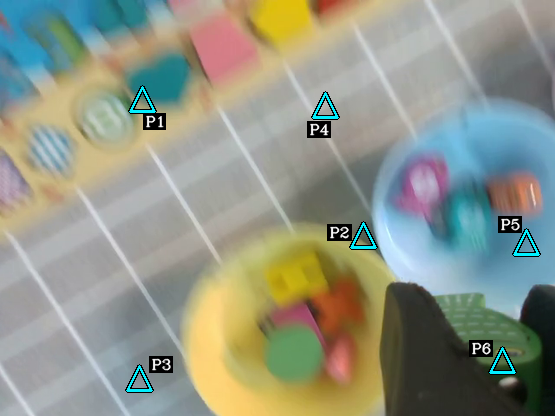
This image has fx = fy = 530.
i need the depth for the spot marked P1 31.6 cm.
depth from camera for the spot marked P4 32.4 cm.
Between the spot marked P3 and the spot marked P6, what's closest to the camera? The spot marked P6.
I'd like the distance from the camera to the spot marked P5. 32.4 cm.
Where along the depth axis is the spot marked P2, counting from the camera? 32.7 cm.
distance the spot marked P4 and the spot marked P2 8.4 cm.
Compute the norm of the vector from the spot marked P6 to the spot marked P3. 26.4 cm.
